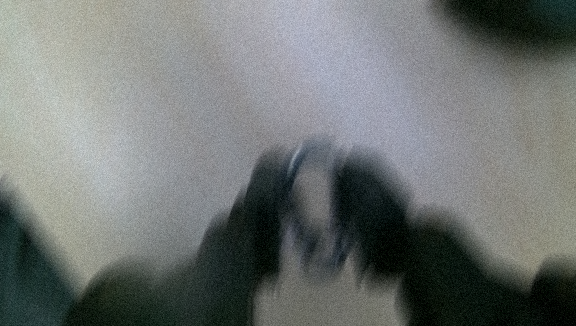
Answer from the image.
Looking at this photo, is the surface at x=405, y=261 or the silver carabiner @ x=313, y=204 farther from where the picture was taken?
silver carabiner @ x=313, y=204

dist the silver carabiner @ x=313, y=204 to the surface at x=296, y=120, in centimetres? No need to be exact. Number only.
4

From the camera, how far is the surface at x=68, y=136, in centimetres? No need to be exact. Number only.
15

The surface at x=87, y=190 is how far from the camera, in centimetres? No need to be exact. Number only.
15

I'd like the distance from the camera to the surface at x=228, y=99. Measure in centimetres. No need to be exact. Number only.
15

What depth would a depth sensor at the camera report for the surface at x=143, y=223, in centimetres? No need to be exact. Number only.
16

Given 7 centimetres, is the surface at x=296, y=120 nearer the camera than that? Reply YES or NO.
NO

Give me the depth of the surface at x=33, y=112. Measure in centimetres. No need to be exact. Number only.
15

